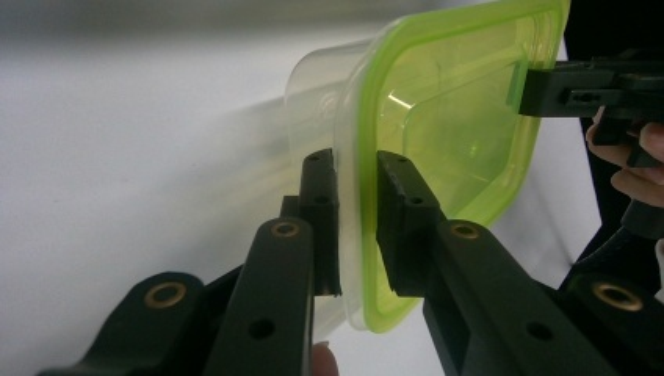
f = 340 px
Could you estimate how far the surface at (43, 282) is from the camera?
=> It's roughly 9.8 cm from the lens.
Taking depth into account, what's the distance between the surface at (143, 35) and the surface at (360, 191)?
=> Approximately 9.5 cm.
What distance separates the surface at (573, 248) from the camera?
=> The camera is 37.7 cm from the surface at (573, 248).
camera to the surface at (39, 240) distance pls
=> Roughly 9.9 cm.
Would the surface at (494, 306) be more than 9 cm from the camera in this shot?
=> Nope
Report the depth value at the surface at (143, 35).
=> Around 11.9 cm.
